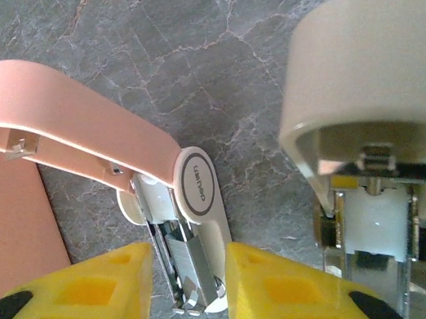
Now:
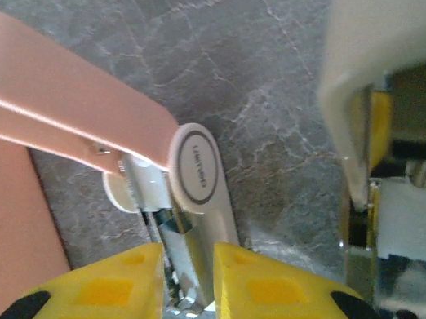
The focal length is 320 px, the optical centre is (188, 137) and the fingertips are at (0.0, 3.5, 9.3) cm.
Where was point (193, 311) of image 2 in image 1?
[195, 311]
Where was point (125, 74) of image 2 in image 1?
[132, 104]
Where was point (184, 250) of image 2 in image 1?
[186, 256]
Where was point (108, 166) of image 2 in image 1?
[121, 184]
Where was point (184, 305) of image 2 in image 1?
[187, 307]
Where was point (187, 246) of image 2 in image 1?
[190, 252]
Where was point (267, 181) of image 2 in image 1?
[256, 195]
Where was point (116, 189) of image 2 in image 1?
[127, 205]
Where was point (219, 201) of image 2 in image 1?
[216, 212]
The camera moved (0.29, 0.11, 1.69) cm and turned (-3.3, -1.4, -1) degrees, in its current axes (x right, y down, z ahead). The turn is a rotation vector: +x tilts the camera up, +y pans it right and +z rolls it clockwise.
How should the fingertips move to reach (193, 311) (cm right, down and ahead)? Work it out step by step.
In image 1: (195, 311)
Lens distortion: small
Without the rotation = (195, 311) rotated by (3.3, 1.4, 1) degrees = (200, 288)
Disparity in y = 288 - 311 = -23 px
Pixels from centre = 288 - 137 = 151 px
Depth = (focal length * move down - pixels from centre * move ahead) / disparity = (320 * 0.11 - 151 * 1.69) / (-23) = (35.2 - 255.19) / (-23) = -219.99 / (-23) = 9.6 cm
Right of the camera = (x - centre x) * depth / focal length = (193 - 188) * 9.6 / 320 = 0.1 cm
Down from the camera = (y - centre y) * depth / focal length = (311 - 137) * 9.6 / 320 = 5.2 cm
Offset = (right, down, depth) - fingertips = (0.1, 5.2, 9.6) - (0.0, 3.5, 9.3) = (0.1, 1.7, 0.3) cm
Between the fingers? maybe
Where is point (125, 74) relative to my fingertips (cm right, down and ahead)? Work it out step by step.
In image 1: (132, 104)
Lens distortion: small, but the point shifts too little to triangulate reliably
Depth by eye ≈ 11.6 cm
Right of the camera = (x - centre x) * depth / focal length = (125 - 188) * 11.6 / 320 = -2.3 cm
Down from the camera = (y - centre y) * depth / focal length = (74 - 137) * 11.6 / 320 = -2.3 cm
Offset = (right, down, depth) - fingertips = (-2.3, -2.3, 11.6) - (0.0, 3.5, 9.3) = (-2.3, -5.8, 2.3) cm
Between the fingers? no
